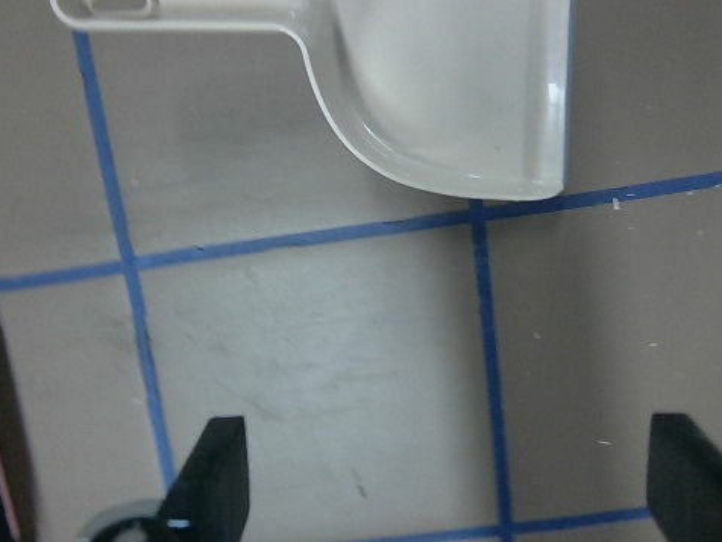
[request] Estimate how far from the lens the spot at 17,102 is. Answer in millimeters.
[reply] Looks like 471 mm.
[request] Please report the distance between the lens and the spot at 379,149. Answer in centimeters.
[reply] It's 46.0 cm away.
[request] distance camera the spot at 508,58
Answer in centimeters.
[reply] The camera is 44.3 cm from the spot at 508,58.
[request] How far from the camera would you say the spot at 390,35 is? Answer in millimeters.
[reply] It's about 444 mm away.
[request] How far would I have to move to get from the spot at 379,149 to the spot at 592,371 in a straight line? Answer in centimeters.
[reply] The distance is about 21.4 cm.
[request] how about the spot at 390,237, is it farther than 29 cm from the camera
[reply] yep
